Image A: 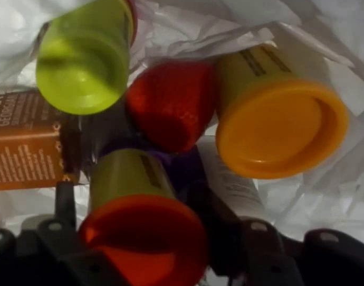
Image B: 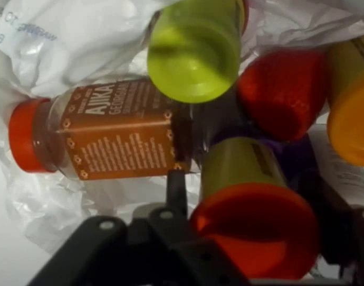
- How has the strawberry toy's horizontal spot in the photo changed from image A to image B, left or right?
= right
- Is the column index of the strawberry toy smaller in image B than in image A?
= no
